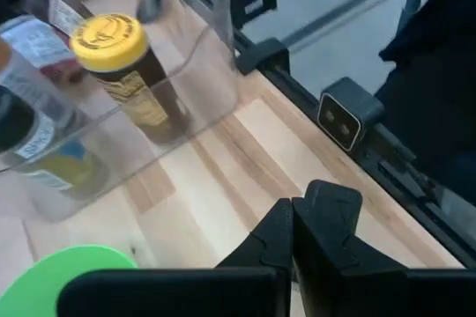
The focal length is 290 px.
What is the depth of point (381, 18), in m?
1.416
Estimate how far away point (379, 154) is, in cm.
22.9
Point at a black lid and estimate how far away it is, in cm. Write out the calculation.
Position in the image: (8, 114)
Opposite edges: (9, 91), (9, 148)
Size in the image = 148 − 91 = 57 px
Physical size ≈ 3.8 cm
Distance from the camera = focal length × physical size ÷ size in the image = 290 × 3.8 ÷ 57 = 19.3 cm
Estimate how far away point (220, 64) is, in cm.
25.0
